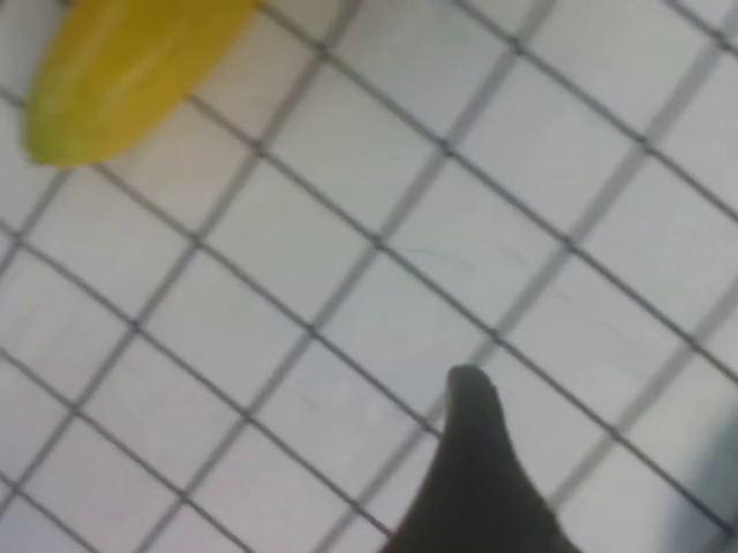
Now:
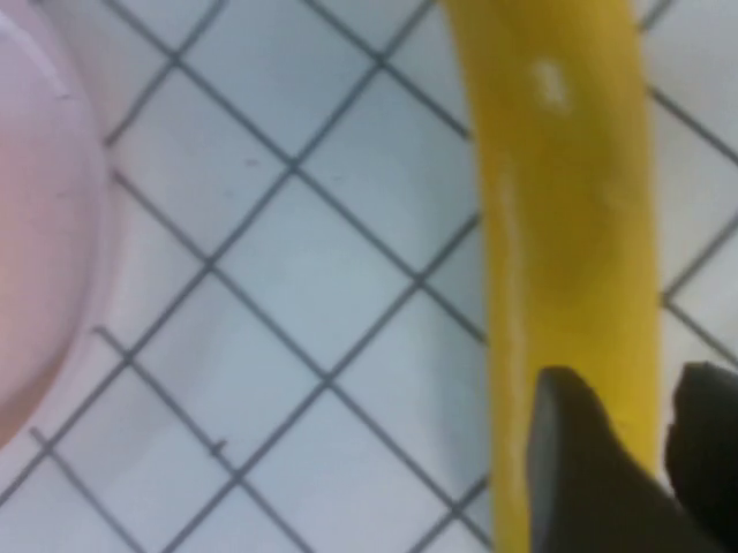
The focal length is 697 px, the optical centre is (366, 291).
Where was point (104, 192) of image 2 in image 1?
out of view
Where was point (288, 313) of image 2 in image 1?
out of view
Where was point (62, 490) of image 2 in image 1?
out of view
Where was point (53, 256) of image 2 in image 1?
out of view
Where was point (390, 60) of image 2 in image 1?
out of view
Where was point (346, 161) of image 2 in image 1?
out of view
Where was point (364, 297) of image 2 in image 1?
out of view
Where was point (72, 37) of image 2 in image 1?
out of view
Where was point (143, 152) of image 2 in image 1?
out of view
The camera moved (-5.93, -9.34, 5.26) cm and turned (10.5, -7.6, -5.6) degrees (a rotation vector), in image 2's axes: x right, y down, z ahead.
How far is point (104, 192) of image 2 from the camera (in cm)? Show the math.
Match in image 1: out of view, so can't triangulate
Estimated depth ~ 23.4 cm
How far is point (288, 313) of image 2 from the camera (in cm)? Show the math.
Match in image 1: out of view, so can't triangulate
Estimated depth ~ 21.8 cm
